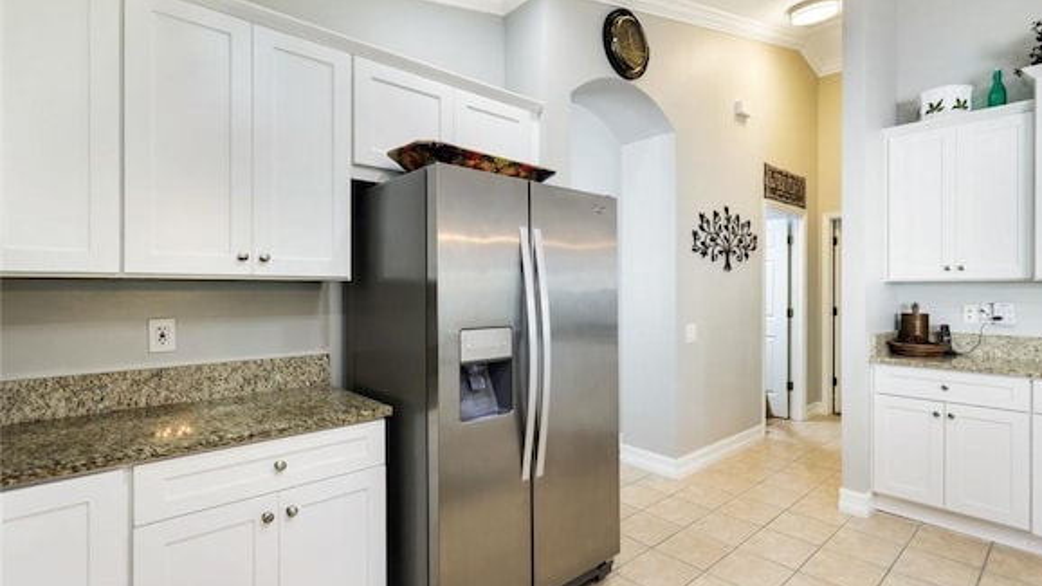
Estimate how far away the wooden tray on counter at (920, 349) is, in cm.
298.8
